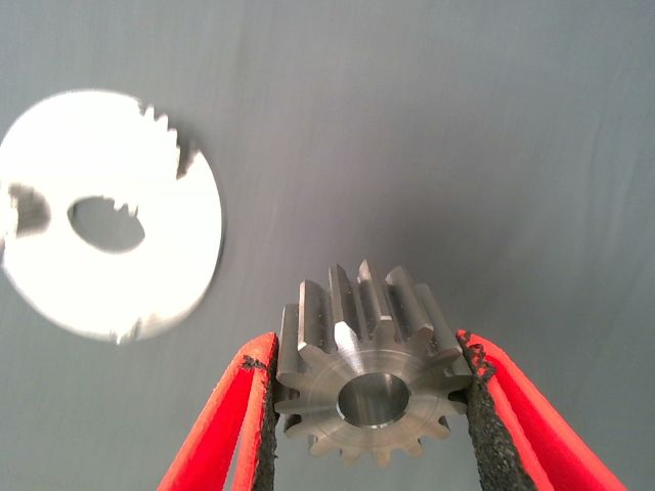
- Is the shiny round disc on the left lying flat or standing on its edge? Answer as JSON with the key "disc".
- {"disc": "flat"}
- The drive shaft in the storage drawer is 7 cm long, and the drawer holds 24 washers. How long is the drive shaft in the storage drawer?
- The drive shaft is 7 cm long.
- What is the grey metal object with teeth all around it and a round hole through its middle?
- It is a metal gear.
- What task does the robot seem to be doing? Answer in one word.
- Grasping
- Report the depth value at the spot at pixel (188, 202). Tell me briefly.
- About 0.23 m.
